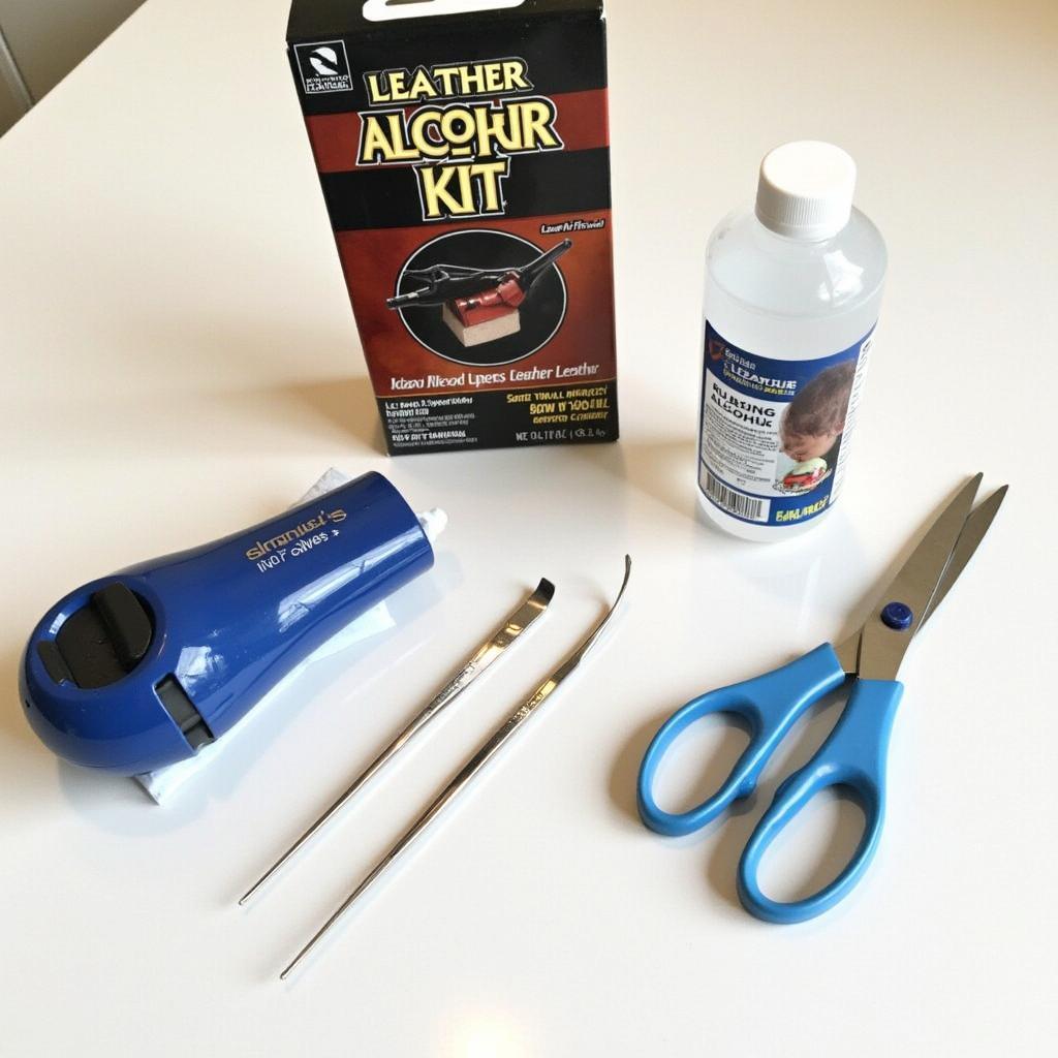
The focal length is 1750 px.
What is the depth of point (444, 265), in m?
0.665
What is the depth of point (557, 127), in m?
0.620
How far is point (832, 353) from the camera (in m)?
0.621
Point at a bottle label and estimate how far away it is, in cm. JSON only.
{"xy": [777, 431], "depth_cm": 63.3}
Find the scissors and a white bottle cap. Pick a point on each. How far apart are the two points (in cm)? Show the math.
Scissors: at (847, 735), depth ~ 60.6 cm
White bottle cap: at (806, 189), depth ~ 58.6 cm
Gap in the image plane ~ 18.6 cm
Depth gap = 60.6 - 58.6 = 2.0 cm
Distance = sqrt(gap in the image plane**2 + depth gap**2) = sqrt(18.6**2 + 2.0**2) = 18.7 cm
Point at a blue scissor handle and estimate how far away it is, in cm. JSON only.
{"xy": [823, 773], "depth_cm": 60.0}
